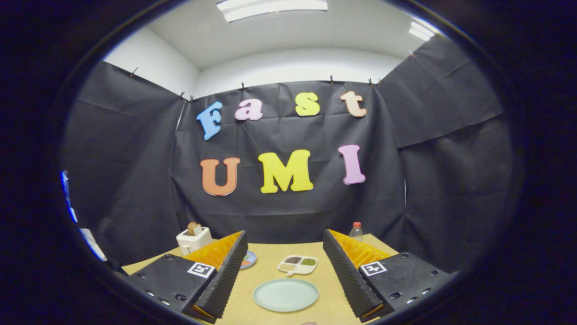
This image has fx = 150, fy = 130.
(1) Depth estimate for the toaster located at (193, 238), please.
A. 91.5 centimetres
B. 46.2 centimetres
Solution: B.
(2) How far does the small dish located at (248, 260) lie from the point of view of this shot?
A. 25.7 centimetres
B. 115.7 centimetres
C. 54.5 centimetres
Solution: C.
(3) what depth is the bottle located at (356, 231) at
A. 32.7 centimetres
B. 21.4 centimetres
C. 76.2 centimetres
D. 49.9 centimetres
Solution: D.
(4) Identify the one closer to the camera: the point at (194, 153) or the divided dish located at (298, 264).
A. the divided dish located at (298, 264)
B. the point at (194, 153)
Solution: A.
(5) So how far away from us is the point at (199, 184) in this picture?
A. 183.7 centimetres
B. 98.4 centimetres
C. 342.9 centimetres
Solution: B.
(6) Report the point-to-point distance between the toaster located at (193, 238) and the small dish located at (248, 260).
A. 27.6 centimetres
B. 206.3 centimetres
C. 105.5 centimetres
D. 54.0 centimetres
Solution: A.
